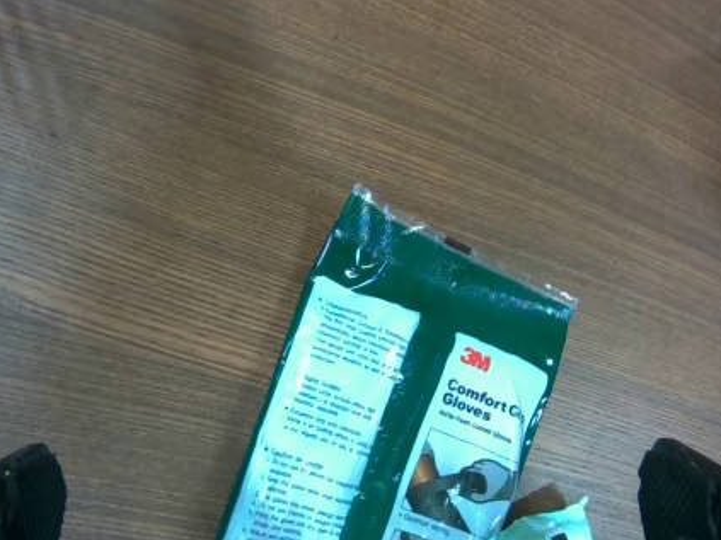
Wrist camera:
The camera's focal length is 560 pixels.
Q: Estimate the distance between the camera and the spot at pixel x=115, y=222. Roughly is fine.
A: 23 cm
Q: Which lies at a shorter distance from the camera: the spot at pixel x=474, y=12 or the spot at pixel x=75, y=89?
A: the spot at pixel x=75, y=89
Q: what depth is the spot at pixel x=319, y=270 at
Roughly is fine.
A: 25 cm
